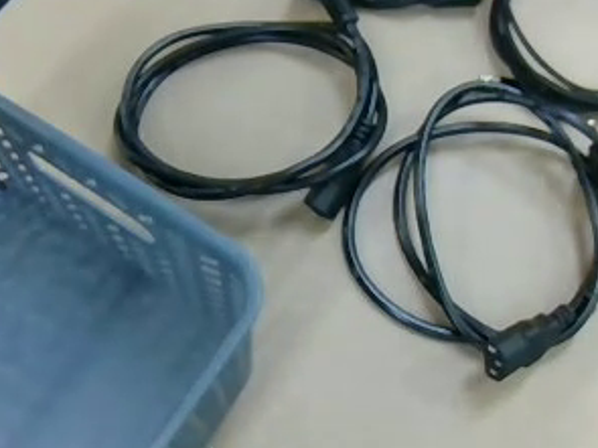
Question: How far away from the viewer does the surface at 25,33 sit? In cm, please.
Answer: 48.6 cm.

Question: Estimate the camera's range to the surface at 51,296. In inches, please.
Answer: 16.1 in.

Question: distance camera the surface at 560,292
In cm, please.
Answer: 41.2 cm.

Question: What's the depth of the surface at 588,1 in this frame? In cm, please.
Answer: 49.1 cm.

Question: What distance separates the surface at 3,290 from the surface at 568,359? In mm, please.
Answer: 333 mm.

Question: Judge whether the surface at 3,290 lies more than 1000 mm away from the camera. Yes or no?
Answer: No.

